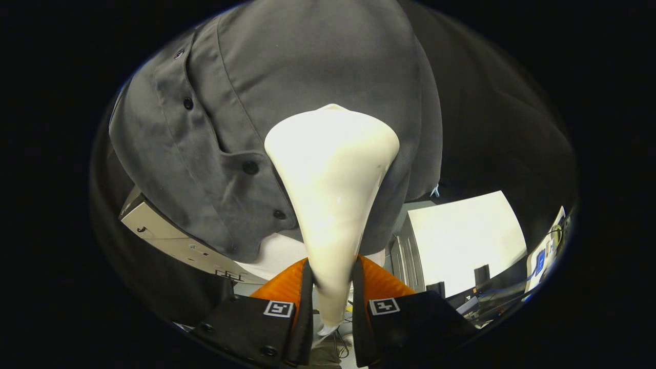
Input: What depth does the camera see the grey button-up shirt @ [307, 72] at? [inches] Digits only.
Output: 3.6
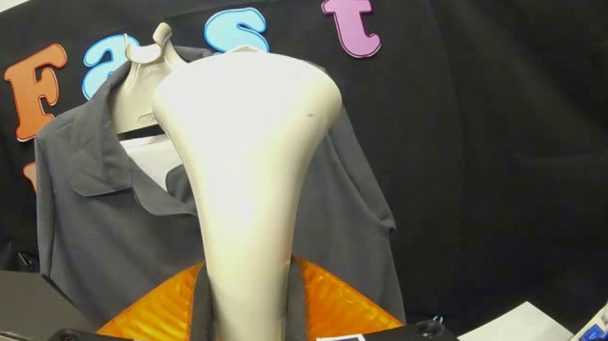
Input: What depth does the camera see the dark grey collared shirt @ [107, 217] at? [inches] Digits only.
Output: 12.3
